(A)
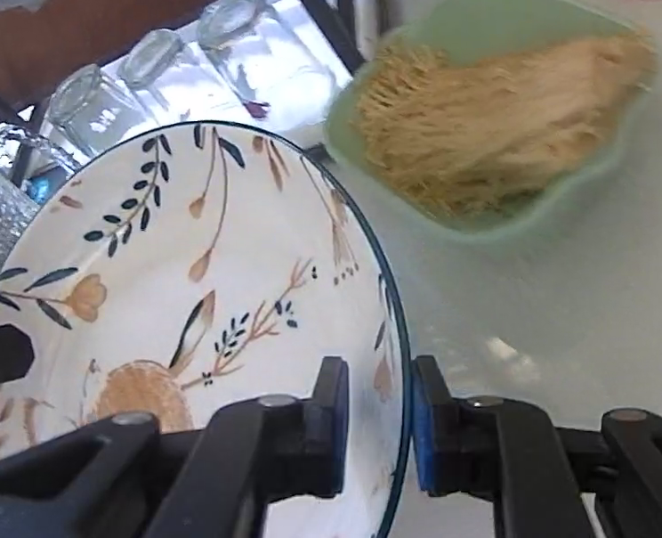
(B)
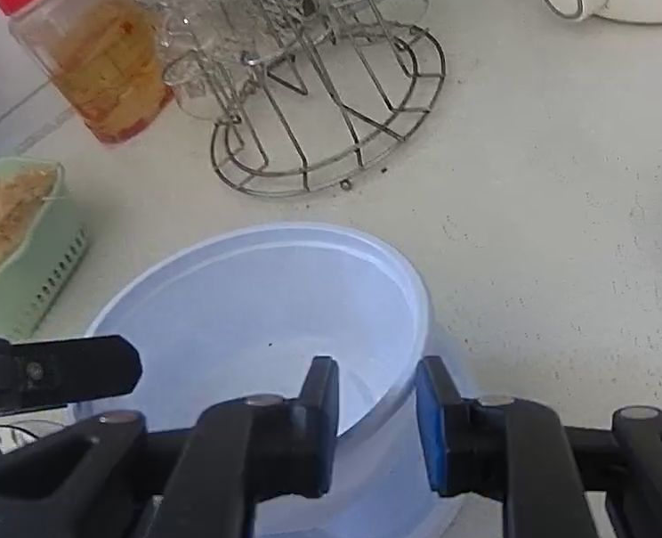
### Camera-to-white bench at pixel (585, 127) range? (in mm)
323 mm

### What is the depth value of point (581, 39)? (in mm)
364 mm

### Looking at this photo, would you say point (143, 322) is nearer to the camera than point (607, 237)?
Yes

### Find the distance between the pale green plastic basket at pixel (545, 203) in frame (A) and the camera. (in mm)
240 mm

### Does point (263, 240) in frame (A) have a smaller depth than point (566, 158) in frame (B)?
Yes

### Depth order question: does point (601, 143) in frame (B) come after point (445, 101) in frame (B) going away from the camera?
No

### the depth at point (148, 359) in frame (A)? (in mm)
205 mm

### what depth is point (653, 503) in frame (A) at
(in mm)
65 mm

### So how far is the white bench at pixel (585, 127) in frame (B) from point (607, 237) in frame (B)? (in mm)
74 mm

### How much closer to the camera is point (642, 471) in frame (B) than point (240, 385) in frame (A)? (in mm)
113 mm

